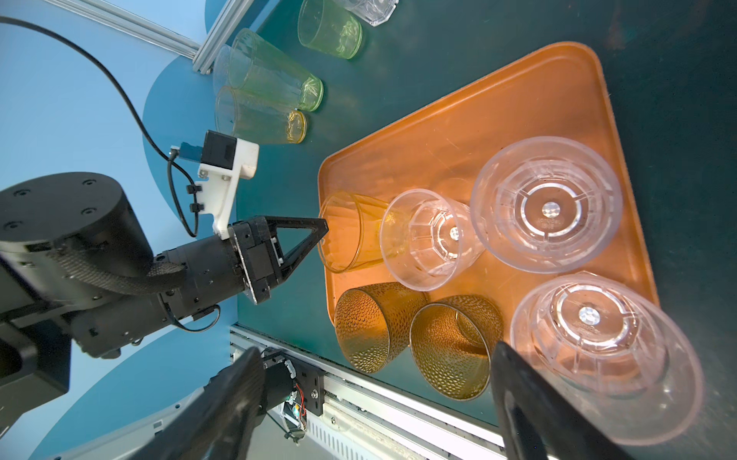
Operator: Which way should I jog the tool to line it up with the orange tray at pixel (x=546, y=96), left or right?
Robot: right
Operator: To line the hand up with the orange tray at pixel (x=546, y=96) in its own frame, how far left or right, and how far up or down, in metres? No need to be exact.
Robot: right 0.17, up 0.07
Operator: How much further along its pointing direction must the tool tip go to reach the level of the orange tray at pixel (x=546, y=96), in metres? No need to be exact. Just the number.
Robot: 0.20
